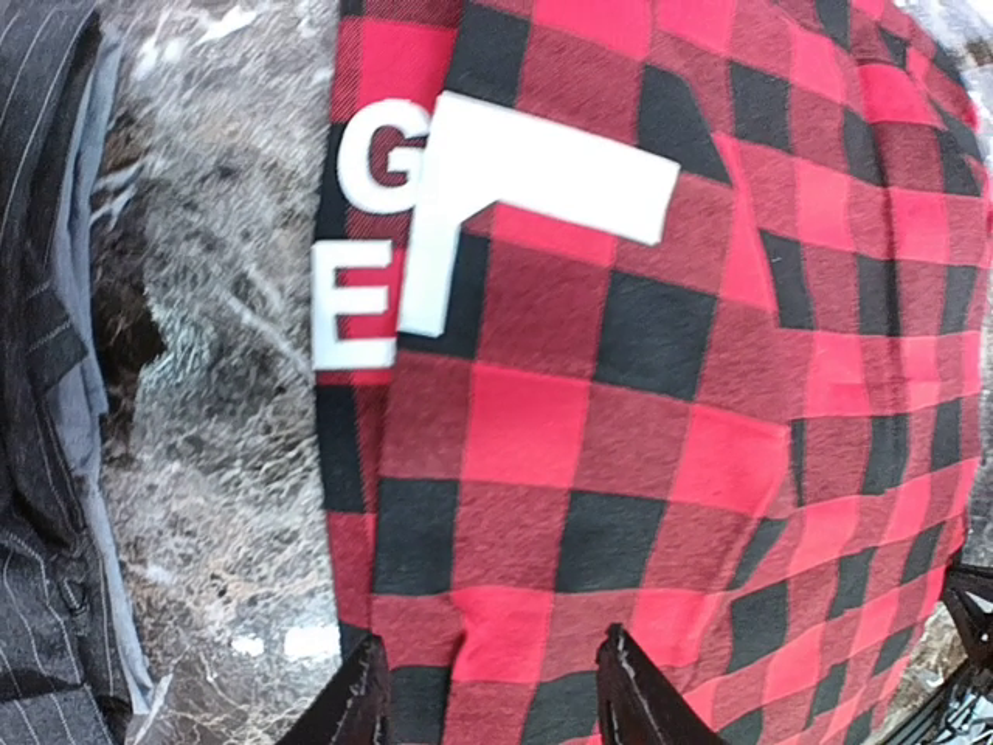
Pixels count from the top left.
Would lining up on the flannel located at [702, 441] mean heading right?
yes
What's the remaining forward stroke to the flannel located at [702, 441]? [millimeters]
85 mm
